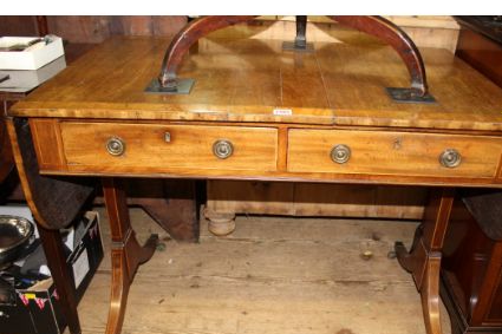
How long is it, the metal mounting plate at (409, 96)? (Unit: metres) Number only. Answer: 0.09
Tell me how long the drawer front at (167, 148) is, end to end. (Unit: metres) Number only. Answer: 0.38
